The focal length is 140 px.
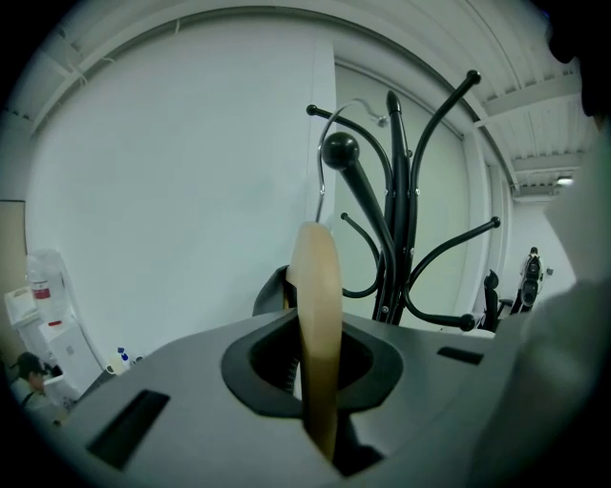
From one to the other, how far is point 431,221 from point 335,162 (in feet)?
3.510

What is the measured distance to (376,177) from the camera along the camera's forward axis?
653 mm

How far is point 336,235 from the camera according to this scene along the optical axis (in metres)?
0.659

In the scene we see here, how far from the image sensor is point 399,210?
0.640 feet

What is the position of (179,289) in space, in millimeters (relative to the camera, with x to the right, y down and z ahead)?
(-407, 152, 365)

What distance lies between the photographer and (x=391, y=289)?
0.650 ft

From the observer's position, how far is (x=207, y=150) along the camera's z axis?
347 mm

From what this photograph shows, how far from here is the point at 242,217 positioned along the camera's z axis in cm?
39.0

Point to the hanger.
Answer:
(318,305)

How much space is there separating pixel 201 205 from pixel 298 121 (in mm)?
407

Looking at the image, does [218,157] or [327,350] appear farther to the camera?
[218,157]

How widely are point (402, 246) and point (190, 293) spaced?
570mm

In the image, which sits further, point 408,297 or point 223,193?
point 223,193

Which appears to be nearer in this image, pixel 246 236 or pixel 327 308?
pixel 327 308

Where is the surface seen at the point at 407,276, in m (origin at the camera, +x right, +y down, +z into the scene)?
(0.158, 0.054, 0.196)

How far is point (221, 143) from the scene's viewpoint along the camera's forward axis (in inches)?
13.96

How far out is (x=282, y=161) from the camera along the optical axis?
15.64 inches

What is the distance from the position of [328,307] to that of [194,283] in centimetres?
48.9
